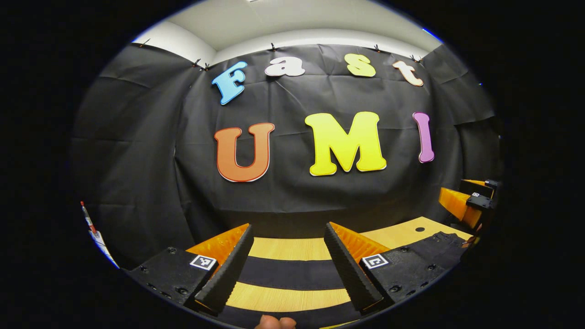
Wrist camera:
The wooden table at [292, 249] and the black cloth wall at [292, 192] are 10.6 inches apart.
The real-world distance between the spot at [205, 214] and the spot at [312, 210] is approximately 20.7 inches.
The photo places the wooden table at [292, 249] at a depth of 19.6 inches.
